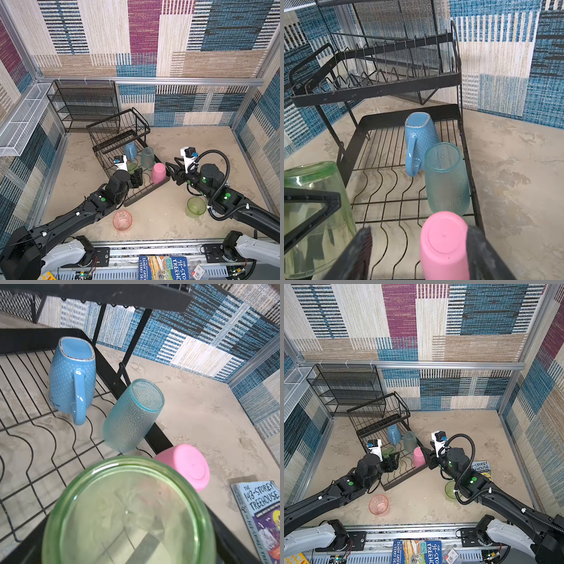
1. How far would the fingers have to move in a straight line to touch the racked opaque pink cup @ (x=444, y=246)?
About 154 mm
